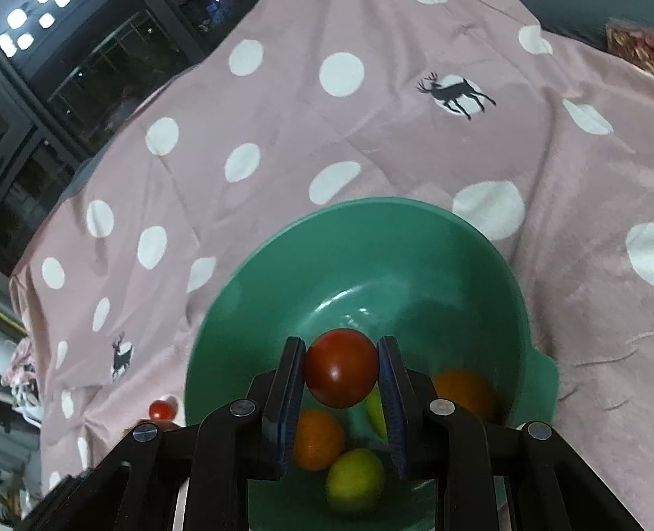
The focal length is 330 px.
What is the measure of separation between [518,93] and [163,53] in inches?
45.19

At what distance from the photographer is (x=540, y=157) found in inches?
10.03

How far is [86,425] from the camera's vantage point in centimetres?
31.6

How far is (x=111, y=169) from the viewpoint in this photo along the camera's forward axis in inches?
19.37

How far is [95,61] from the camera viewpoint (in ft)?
2.564

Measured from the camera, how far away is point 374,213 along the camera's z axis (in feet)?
0.684

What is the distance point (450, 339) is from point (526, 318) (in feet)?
0.273

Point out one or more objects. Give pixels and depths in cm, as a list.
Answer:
- red tomato (341, 366): 10.6 cm

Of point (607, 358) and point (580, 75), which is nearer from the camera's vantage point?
point (607, 358)

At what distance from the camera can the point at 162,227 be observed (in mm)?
475

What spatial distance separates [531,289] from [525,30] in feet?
1.337

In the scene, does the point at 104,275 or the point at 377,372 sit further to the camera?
the point at 104,275

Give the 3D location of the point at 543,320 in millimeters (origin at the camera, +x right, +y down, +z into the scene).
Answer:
(140, 36, 179)

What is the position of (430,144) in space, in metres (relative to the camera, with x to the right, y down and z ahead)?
(0.113, -0.135, 0.335)

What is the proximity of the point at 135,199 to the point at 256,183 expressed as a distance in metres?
0.249

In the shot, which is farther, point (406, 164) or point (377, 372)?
point (406, 164)

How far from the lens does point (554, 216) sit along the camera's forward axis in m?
0.211

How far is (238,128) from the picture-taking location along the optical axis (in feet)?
1.552
